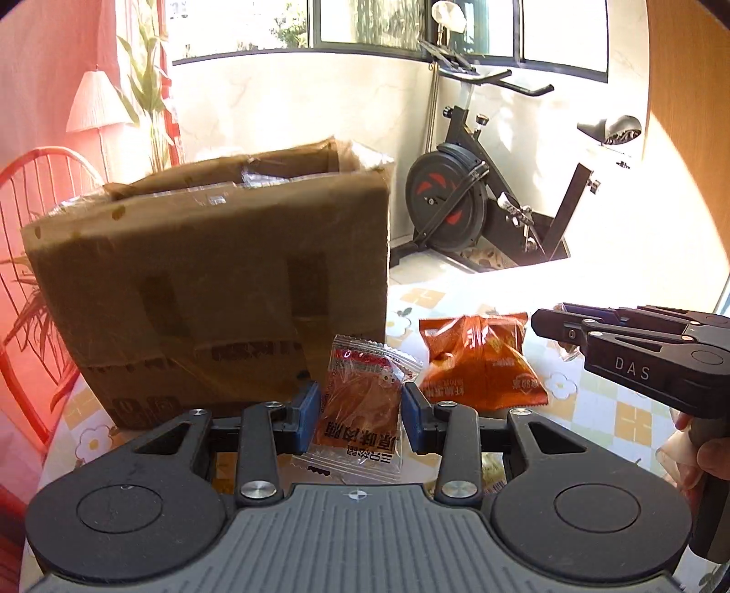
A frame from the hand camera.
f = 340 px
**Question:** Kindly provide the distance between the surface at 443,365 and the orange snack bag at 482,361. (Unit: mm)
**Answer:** 41mm

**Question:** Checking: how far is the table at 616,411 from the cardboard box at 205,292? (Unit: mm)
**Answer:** 437mm

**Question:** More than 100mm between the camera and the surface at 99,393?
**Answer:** Yes

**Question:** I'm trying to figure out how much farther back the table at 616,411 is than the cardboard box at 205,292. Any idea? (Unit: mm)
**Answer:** 72mm

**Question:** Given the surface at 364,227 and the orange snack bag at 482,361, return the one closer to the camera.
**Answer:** The surface at 364,227

